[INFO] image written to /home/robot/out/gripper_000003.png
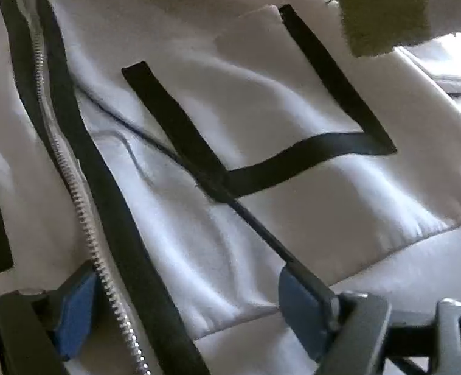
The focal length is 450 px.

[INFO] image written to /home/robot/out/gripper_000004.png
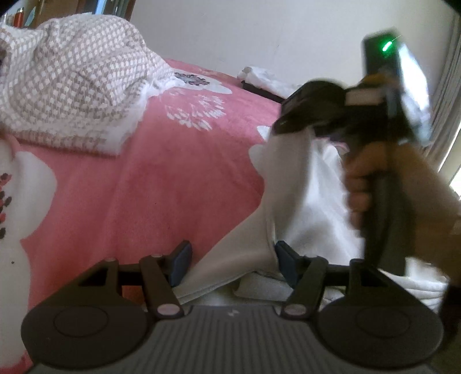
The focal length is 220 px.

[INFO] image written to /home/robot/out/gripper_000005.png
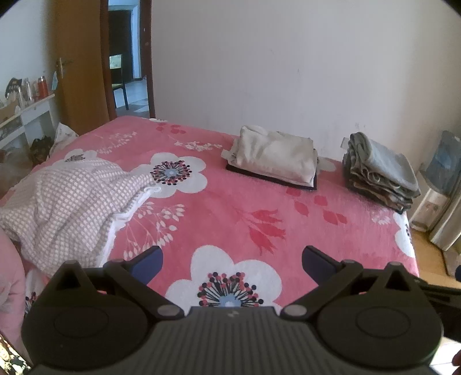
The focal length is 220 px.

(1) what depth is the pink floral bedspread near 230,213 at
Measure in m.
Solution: 0.545 meters
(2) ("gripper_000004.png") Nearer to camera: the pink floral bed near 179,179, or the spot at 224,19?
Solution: the pink floral bed near 179,179
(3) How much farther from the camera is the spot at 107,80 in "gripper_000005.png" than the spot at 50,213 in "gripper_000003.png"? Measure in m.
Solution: 1.649 meters
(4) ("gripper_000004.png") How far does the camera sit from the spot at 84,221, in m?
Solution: 0.129 meters
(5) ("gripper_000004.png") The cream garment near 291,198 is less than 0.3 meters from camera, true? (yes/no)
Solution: yes
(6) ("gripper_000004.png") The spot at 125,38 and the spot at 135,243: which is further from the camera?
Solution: the spot at 125,38
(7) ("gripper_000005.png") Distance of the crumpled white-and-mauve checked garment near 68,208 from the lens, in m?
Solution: 0.385 meters
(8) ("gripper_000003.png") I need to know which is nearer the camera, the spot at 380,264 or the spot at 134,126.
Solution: the spot at 380,264
